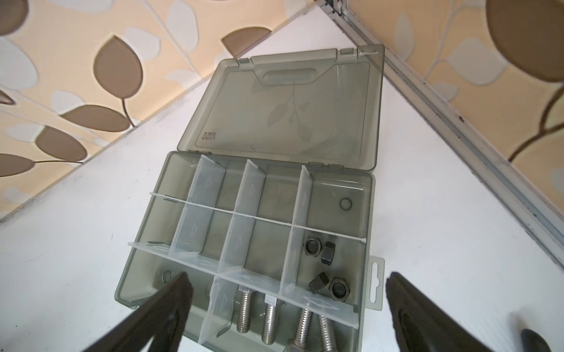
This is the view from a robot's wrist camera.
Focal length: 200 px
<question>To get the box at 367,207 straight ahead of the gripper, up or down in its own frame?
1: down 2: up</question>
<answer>1</answer>
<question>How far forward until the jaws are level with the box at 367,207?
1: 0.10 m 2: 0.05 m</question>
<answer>1</answer>
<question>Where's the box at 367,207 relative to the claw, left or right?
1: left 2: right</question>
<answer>2</answer>
